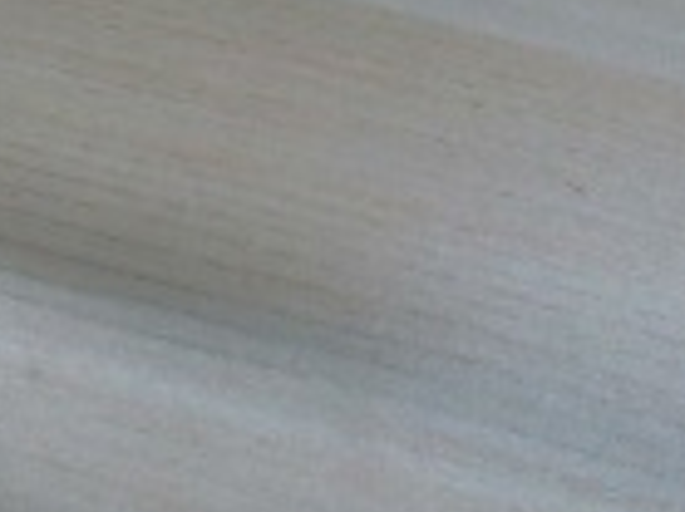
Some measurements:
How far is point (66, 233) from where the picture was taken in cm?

Roughly 11.3 cm.

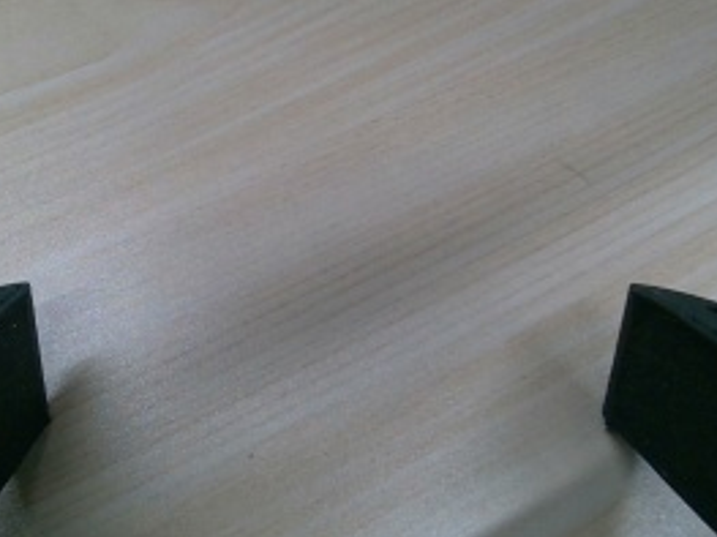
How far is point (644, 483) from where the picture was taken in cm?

Roughly 10.1 cm.

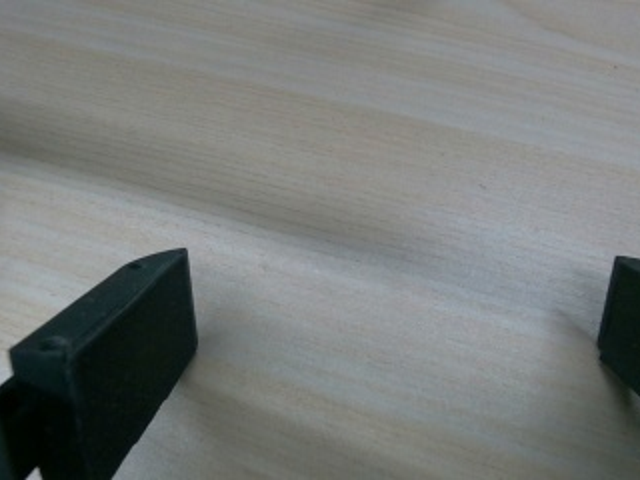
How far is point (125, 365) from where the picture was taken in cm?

Roughly 6.5 cm.

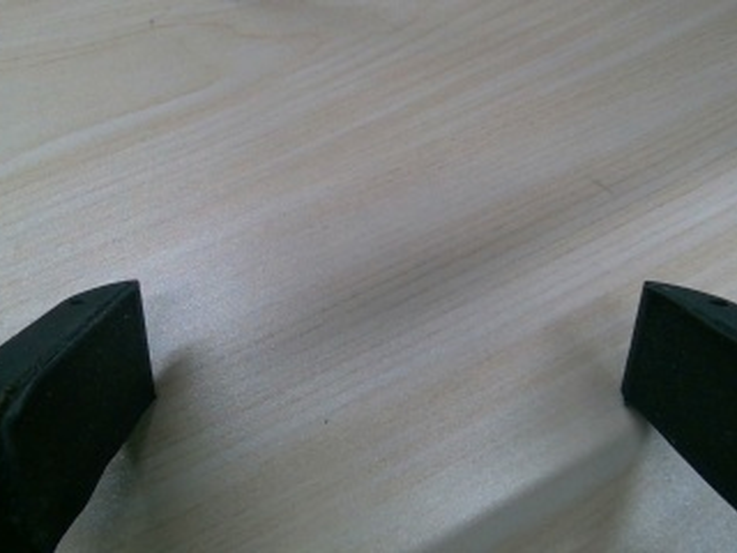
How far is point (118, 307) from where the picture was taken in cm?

Roughly 7.5 cm.

